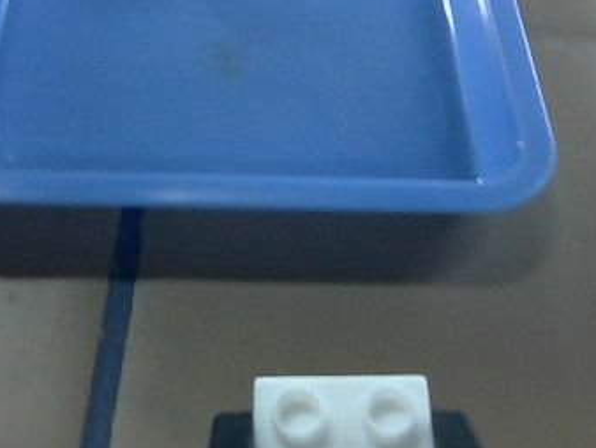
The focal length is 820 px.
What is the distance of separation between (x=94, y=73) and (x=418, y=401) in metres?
0.275

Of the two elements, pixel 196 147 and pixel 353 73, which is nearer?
pixel 196 147

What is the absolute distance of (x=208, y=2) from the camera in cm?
40.0

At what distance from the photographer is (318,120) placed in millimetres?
365

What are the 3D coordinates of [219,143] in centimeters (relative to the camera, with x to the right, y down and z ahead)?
(-3.4, -3.5, 35.4)

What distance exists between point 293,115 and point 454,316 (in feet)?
0.374

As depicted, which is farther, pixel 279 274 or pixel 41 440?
pixel 279 274

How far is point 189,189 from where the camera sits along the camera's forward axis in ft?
0.994

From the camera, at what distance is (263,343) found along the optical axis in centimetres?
30.7

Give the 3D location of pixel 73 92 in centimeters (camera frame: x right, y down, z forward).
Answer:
(-10.1, -5.9, 36.2)

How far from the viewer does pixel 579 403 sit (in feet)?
1.006

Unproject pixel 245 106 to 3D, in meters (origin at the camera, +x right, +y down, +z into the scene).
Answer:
(-0.023, -0.053, 0.366)

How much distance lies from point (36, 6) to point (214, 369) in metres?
0.205

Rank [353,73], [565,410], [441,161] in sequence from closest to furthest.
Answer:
1. [565,410]
2. [441,161]
3. [353,73]

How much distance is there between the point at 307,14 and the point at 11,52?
0.142 m

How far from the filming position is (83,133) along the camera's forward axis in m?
0.350

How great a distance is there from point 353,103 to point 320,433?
0.256m

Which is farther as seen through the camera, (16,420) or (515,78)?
(515,78)

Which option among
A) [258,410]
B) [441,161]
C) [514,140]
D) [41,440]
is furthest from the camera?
[441,161]

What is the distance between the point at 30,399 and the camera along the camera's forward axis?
0.947ft

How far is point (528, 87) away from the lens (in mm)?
343

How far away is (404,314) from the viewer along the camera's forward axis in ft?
1.046

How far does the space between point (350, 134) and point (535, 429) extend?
5.62 inches
